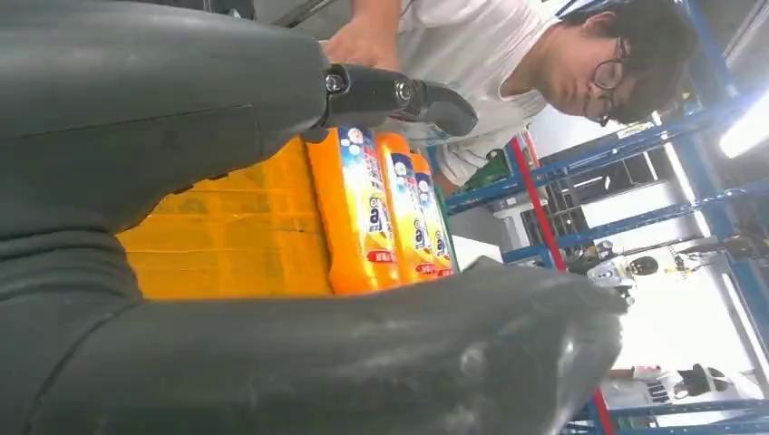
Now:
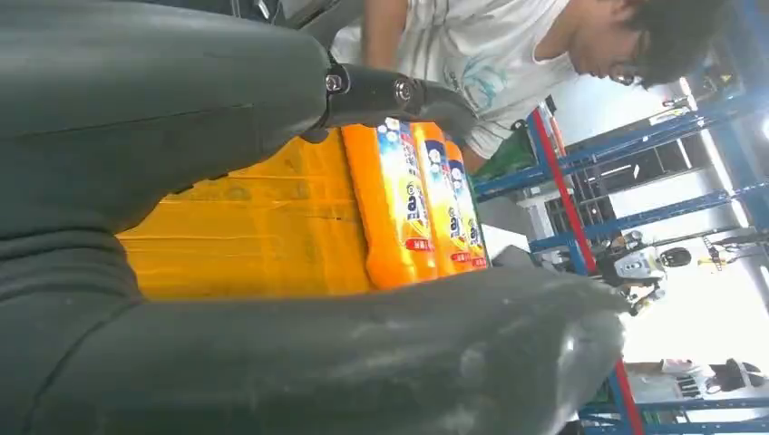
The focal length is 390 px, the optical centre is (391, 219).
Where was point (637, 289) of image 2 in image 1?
hidden
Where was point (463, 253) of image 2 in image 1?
[429, 264]
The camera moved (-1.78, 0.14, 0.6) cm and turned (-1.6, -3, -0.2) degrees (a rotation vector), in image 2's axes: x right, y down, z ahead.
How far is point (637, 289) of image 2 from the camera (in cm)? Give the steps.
Same point in image 1: hidden, so can't triangulate
Depth ≈ 341.8 cm
